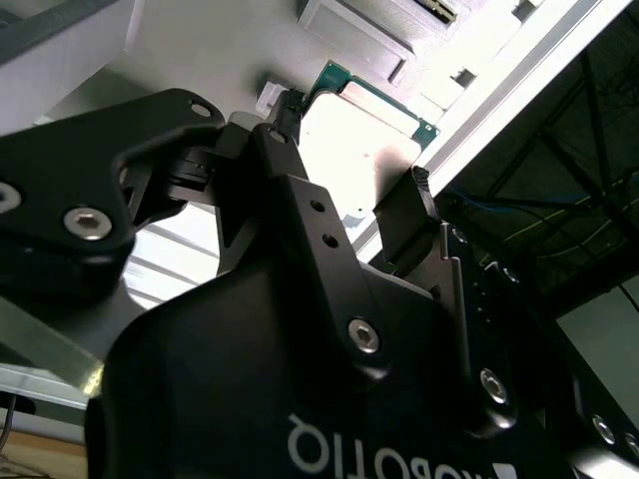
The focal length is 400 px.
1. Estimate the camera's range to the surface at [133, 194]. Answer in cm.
about 9.0cm
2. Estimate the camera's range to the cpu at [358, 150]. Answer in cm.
about 14.8cm
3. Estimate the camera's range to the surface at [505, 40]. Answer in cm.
about 20.4cm
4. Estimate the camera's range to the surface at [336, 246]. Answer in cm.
about 8.6cm
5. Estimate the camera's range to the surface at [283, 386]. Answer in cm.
about 6.4cm
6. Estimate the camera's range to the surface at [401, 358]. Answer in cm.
about 8.0cm
